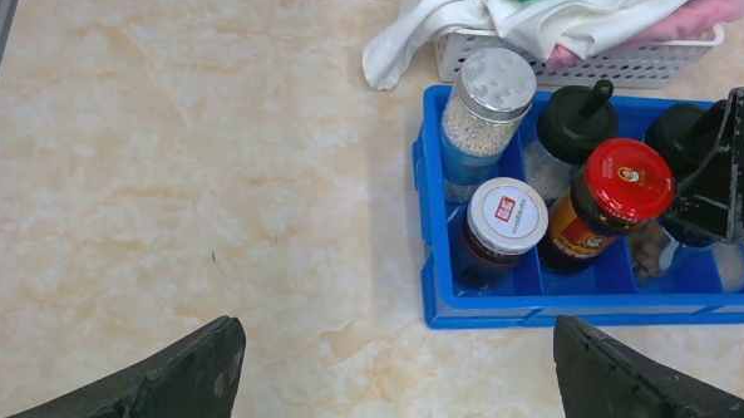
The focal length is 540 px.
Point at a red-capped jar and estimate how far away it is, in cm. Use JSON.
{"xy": [621, 191], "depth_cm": 38.5}
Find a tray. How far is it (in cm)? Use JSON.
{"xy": [537, 295], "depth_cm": 44.9}
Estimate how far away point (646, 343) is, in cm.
50.3
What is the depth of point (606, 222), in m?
0.401
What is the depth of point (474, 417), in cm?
45.6
